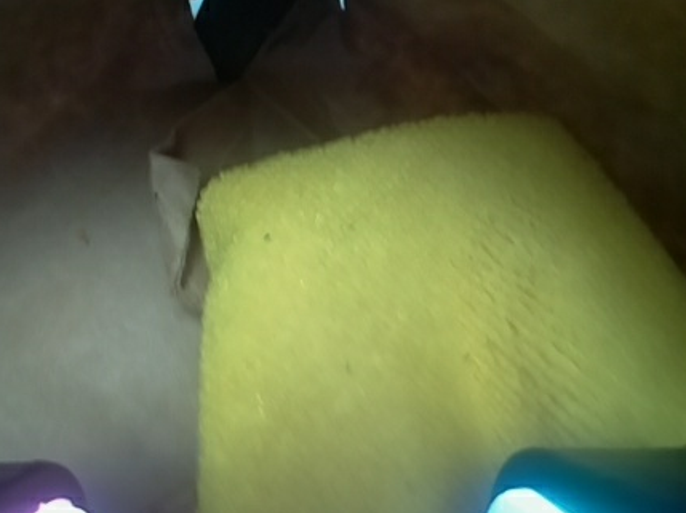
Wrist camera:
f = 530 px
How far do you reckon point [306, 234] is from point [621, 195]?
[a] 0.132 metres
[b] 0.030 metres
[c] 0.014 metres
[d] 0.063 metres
d
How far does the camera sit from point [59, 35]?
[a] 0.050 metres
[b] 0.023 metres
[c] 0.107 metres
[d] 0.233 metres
c
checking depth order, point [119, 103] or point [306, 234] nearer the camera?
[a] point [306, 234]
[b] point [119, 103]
a
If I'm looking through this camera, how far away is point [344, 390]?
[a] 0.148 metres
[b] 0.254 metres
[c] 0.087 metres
c
